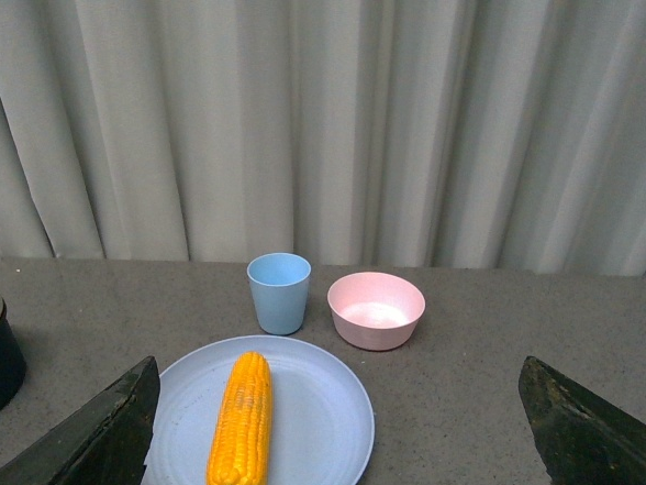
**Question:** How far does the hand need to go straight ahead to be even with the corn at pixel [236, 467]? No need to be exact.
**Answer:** 14 cm

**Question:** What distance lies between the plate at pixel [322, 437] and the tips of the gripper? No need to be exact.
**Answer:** 34 cm

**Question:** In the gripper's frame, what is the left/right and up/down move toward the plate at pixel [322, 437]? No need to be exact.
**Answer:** right 2 cm, down 28 cm

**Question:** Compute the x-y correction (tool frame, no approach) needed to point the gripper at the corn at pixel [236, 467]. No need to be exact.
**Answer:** left 5 cm, down 23 cm

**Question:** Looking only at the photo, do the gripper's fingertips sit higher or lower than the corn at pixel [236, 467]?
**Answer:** higher

